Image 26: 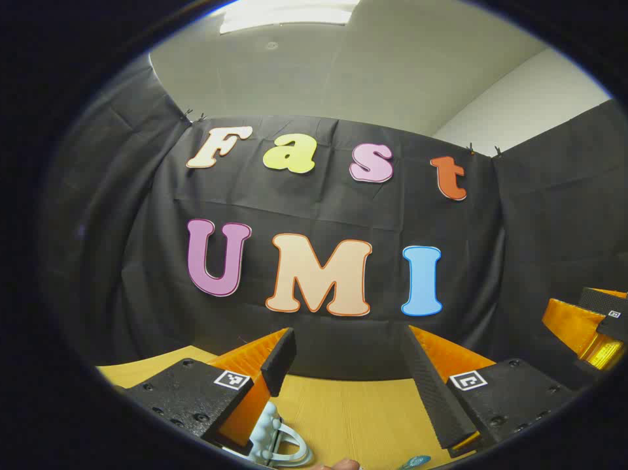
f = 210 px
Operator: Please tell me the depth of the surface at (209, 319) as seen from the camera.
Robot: 19.1 in
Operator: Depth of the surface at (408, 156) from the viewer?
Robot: 20.0 in
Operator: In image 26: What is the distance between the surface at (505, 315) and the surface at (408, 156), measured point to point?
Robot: 27.1 in
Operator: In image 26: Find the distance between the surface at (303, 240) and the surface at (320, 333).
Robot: 10.1 in
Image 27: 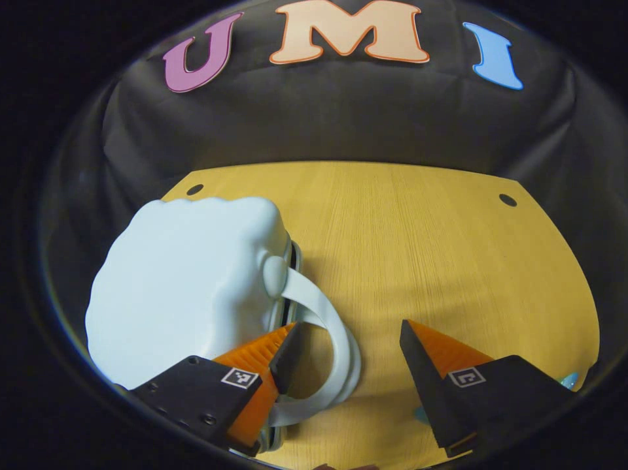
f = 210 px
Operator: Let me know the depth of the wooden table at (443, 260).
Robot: 7.8 in
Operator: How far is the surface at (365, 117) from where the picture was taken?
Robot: 10.9 in
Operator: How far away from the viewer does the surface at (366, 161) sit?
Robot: 14.2 in
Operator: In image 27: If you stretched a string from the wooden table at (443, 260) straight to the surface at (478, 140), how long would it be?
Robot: 10.6 in
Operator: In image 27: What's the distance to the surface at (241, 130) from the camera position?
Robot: 13.0 in
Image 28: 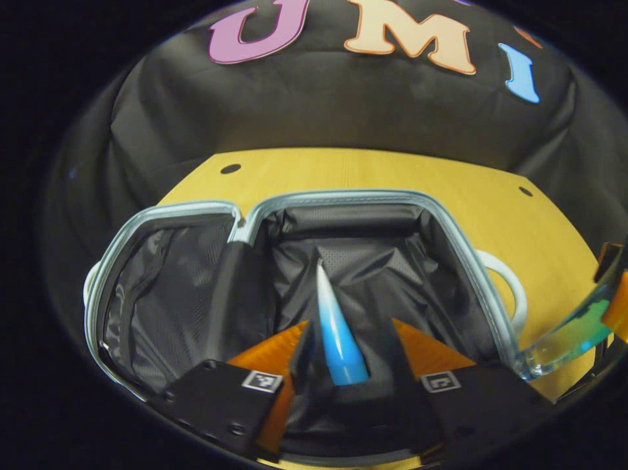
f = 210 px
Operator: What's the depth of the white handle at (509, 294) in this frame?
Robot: 7.4 in
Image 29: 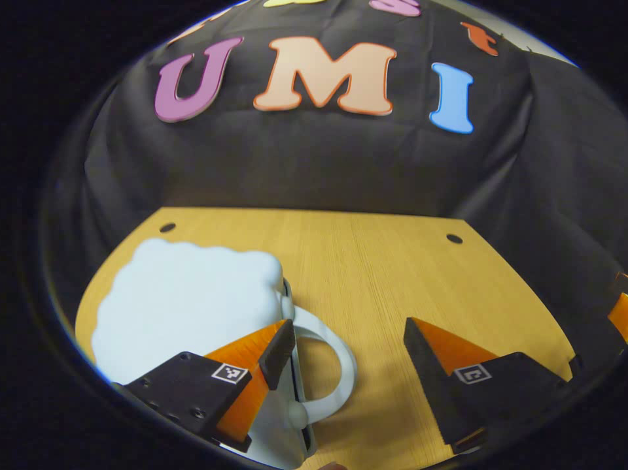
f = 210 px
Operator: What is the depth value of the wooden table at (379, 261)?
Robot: 17.6 in
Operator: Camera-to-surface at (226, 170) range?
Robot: 21.6 in
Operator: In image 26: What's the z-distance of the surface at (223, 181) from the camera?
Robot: 20.2 in
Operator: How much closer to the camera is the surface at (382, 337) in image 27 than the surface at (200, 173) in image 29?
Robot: 15.7 in
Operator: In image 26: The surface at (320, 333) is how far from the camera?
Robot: 17.5 in
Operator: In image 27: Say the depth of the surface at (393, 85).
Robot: 8.3 in
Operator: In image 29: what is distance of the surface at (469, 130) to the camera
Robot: 17.4 in
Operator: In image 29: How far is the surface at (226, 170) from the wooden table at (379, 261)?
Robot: 19.8 in
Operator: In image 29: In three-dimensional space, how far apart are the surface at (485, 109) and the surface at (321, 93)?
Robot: 20.9 in
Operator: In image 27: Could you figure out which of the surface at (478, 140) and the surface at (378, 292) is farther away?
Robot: The surface at (478, 140)
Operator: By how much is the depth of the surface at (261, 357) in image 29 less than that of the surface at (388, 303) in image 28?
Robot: 4.5 in
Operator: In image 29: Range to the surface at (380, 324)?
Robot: 12.1 in
